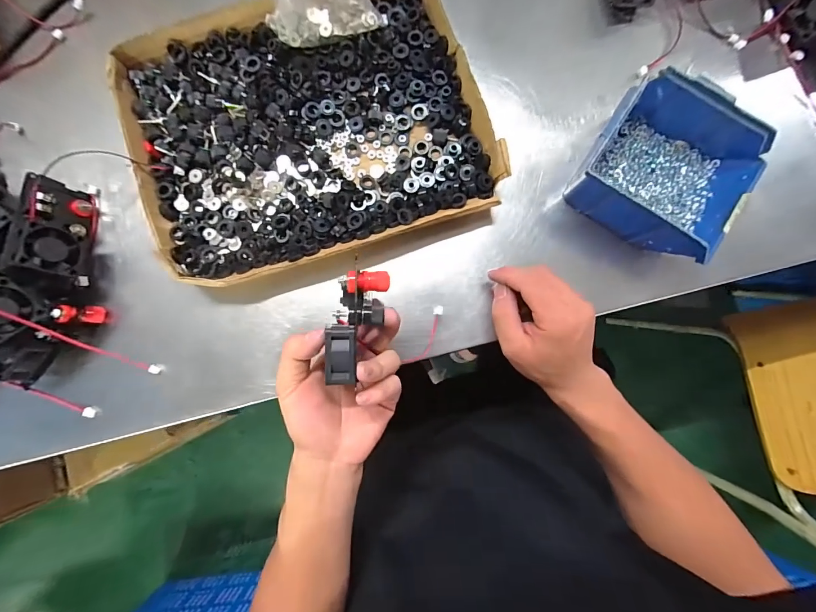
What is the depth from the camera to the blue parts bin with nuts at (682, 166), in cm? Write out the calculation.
Opposite edges: (722, 88), (628, 243)
Actual span across the line of sight ~ 16.8 cm
Span in the image = sqrt((722 - 628)**2 + (243 - 88)**2) = 181 px
Focal length ~ 370 px
Distance = focal length * actual span / span in the image = 370 * 16.8 / 181 = 34.3 cm
